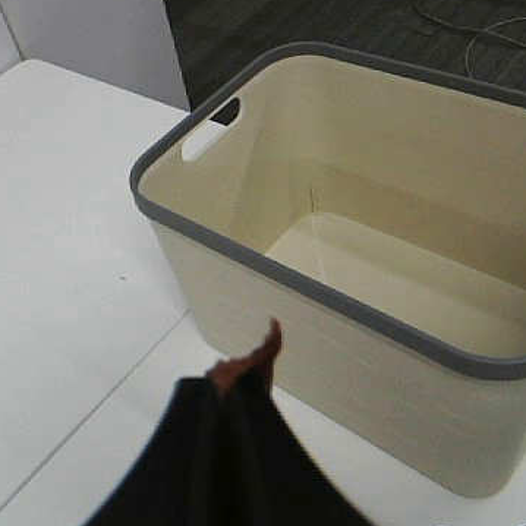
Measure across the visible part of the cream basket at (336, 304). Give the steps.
Real size ~ 30.8 cm
Edge pixels: (283, 387), (465, 79)
Size in the image = sqrt((465 - 283)**2 + (387 - 79)**2) = 358 px
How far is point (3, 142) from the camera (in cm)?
105.6
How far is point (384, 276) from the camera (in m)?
0.74
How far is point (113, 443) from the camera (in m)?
0.67
